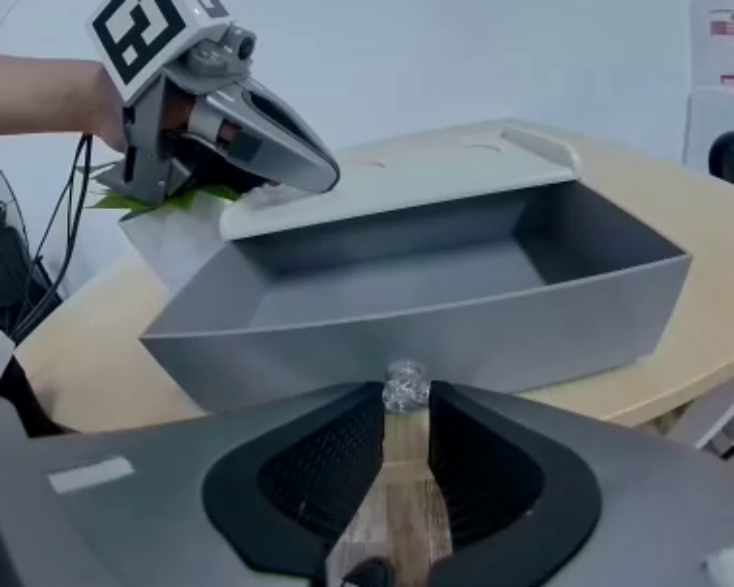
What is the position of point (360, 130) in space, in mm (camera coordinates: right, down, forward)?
(-35, -548, 893)

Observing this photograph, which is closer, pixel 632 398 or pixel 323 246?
pixel 632 398

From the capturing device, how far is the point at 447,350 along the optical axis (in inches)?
4.51

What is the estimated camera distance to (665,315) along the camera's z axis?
90 millimetres

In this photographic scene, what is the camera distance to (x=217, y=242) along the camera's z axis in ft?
0.855

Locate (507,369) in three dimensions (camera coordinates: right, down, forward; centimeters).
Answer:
(6.2, 3.6, 12.2)

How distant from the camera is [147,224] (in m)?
0.216

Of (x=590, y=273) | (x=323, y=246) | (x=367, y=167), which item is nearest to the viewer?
(x=590, y=273)

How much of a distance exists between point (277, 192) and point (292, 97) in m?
0.855

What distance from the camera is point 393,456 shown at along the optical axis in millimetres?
127

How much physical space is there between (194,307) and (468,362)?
6.01 inches

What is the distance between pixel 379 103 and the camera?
0.833 meters

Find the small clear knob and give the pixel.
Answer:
(406,383)

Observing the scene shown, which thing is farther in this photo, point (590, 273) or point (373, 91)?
point (373, 91)

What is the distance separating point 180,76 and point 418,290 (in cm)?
19.7

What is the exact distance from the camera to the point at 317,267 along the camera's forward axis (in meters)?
0.238

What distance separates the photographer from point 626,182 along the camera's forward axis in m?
0.252

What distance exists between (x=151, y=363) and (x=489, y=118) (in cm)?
106.5
